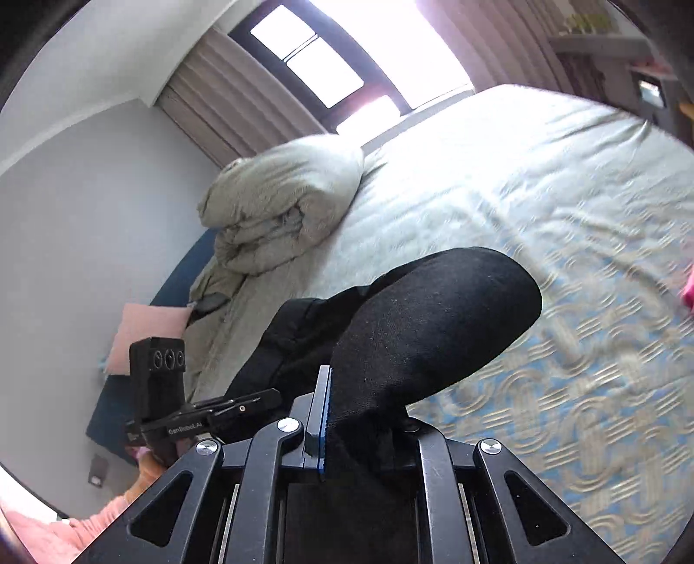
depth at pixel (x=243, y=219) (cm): 94.1
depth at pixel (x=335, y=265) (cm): 68.0
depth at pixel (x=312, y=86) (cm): 185.3
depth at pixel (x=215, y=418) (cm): 17.7
